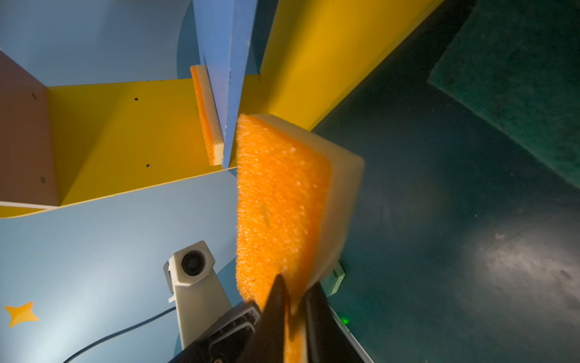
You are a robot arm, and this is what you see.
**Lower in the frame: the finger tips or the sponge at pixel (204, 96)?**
the finger tips

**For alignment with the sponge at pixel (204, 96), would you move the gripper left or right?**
left

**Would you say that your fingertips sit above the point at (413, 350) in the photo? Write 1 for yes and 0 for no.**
1

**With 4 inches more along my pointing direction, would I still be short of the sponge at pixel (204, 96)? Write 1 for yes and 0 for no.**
1

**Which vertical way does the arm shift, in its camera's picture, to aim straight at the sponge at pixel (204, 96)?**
up

